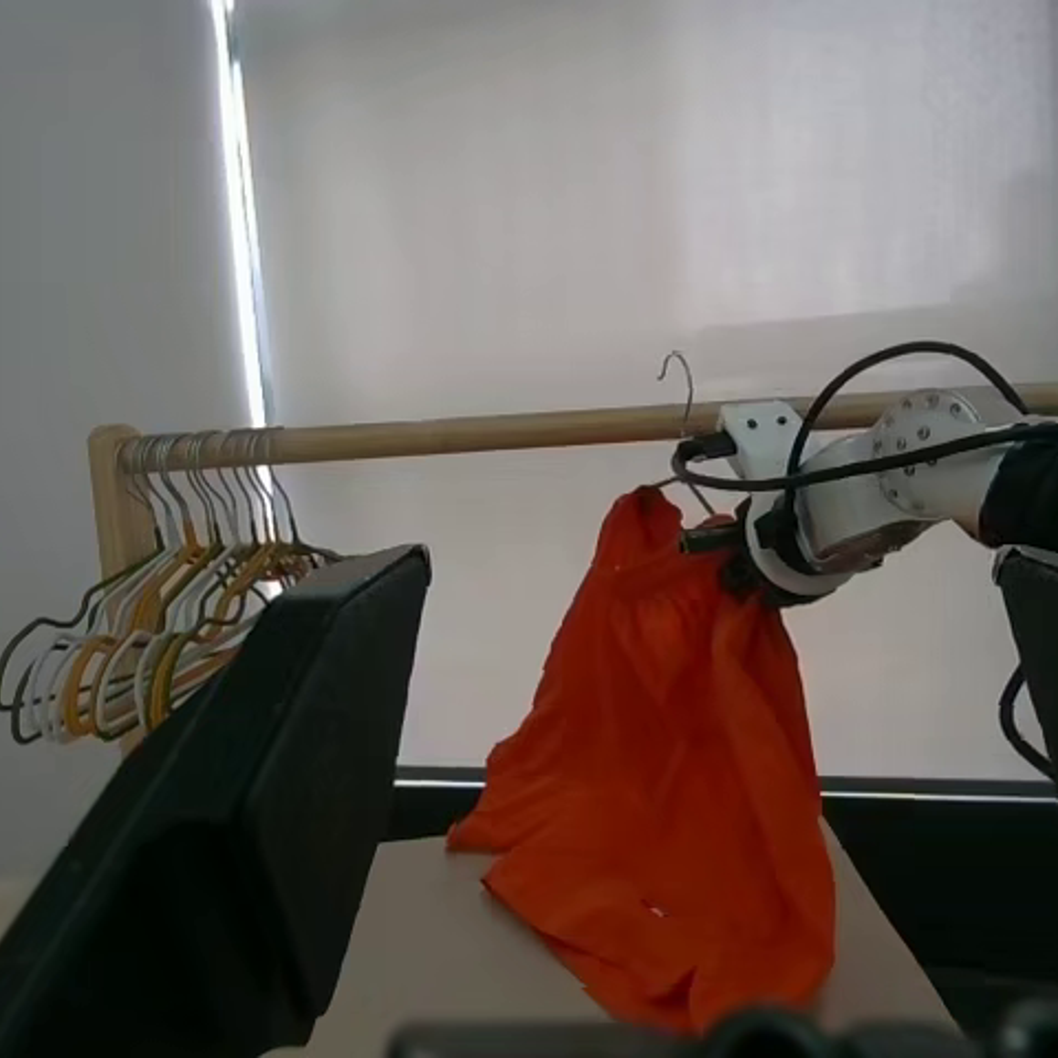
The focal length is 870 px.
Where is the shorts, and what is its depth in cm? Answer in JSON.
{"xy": [666, 827], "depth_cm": 57.8}
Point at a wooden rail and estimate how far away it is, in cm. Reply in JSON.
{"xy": [481, 430], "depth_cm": 72.2}
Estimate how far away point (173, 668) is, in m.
0.61
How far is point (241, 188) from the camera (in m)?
1.18
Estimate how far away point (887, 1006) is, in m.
0.43
